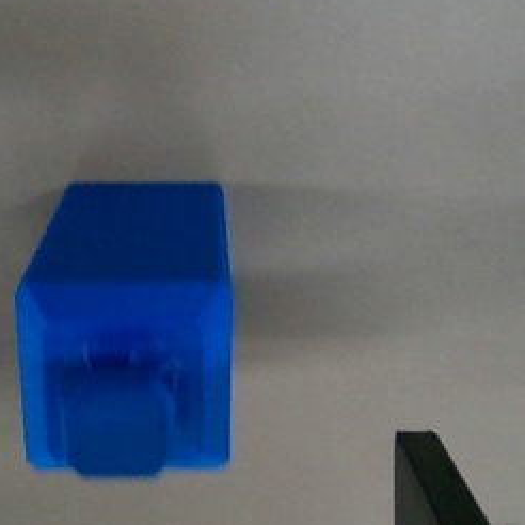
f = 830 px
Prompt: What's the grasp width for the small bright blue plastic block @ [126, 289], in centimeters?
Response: 5

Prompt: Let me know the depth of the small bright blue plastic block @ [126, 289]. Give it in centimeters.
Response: 17

